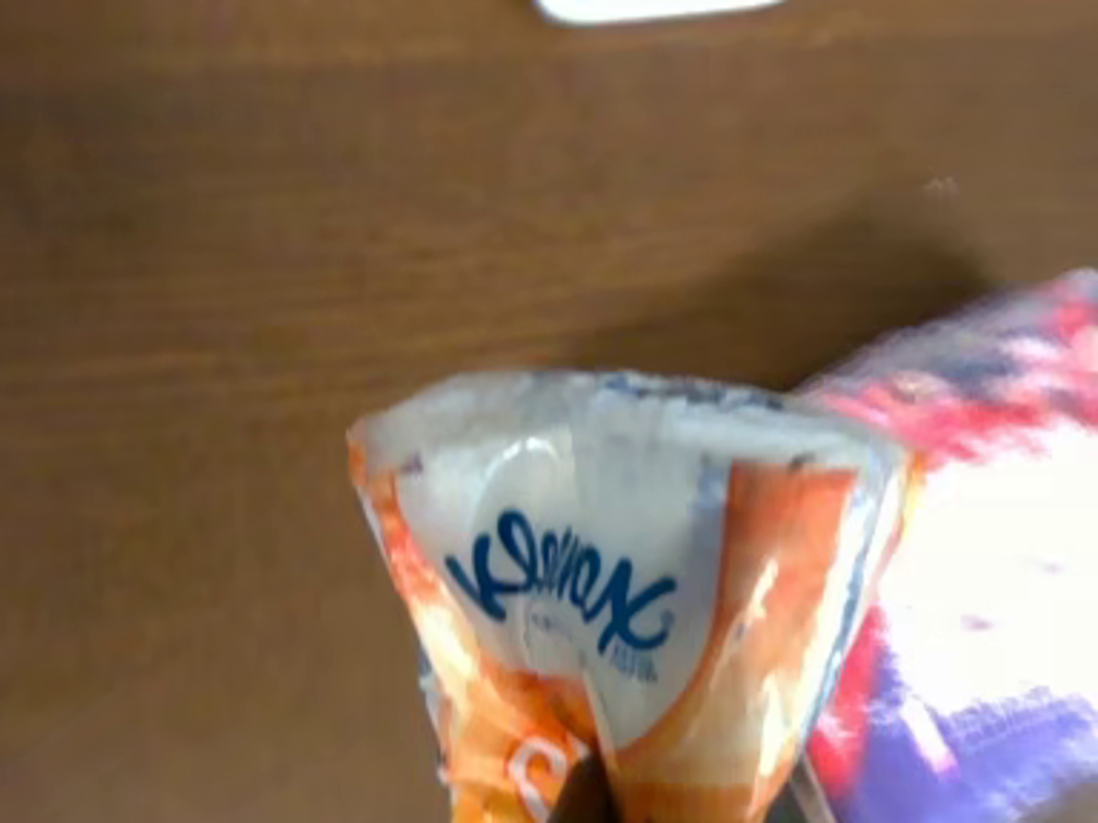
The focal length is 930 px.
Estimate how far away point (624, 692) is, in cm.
7.6
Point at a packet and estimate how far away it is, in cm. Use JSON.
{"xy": [1076, 618], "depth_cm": 24.7}
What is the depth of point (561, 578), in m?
0.081
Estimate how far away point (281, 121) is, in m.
0.280
